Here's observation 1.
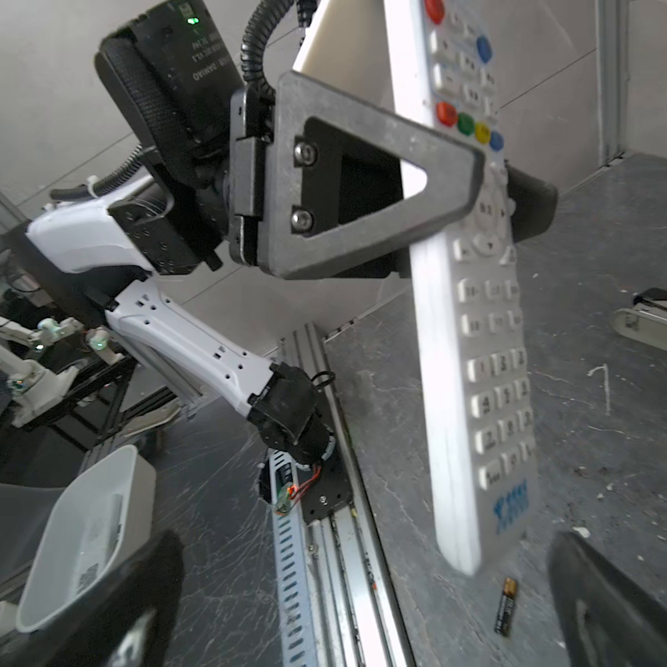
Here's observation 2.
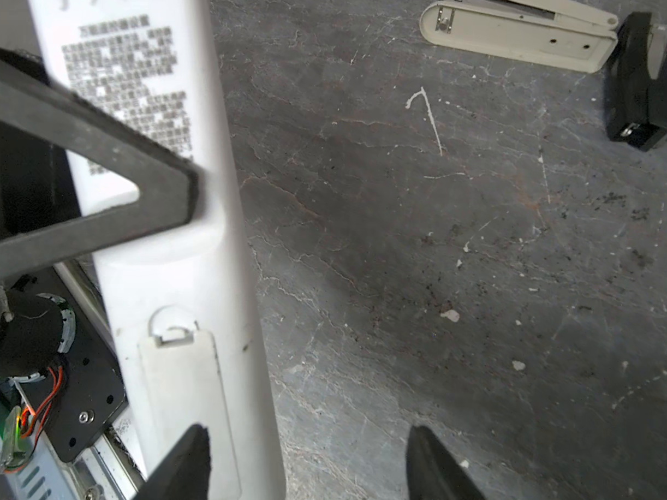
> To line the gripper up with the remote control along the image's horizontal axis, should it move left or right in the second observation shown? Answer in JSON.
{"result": "left"}
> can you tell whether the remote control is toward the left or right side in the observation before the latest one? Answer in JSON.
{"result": "right"}
